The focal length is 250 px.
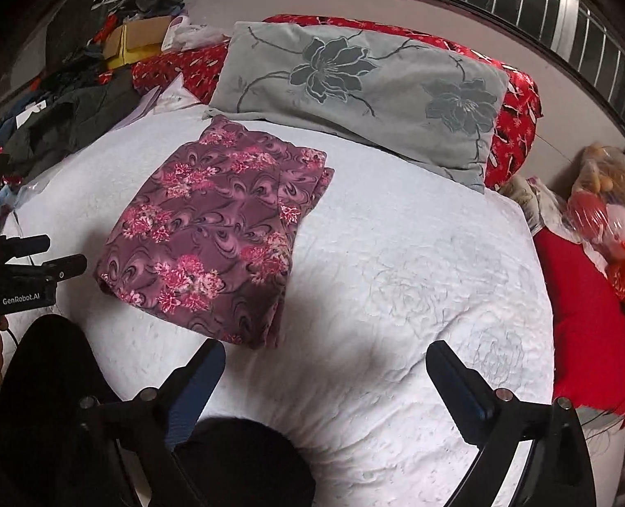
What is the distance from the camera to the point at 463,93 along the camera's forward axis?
345 mm

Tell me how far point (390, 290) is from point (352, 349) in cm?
7.4

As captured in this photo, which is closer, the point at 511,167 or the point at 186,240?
the point at 186,240

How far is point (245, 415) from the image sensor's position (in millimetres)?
181

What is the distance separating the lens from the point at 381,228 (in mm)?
299

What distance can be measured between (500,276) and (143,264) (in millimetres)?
409

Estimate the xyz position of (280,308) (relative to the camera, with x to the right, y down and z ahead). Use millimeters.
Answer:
(-27, 46, 205)

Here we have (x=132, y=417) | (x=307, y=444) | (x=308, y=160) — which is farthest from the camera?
(x=308, y=160)

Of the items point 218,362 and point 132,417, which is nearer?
point 132,417

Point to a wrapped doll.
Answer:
(606, 218)

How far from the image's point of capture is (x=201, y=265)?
0.206m

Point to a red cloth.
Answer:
(585, 308)

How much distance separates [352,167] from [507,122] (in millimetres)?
413

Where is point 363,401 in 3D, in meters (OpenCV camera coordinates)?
(0.041, 0.119, 0.175)

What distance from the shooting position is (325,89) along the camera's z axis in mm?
419

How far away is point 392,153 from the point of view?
1.496 ft

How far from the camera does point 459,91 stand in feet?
1.133

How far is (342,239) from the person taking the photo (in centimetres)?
28.0

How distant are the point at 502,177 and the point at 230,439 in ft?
2.347
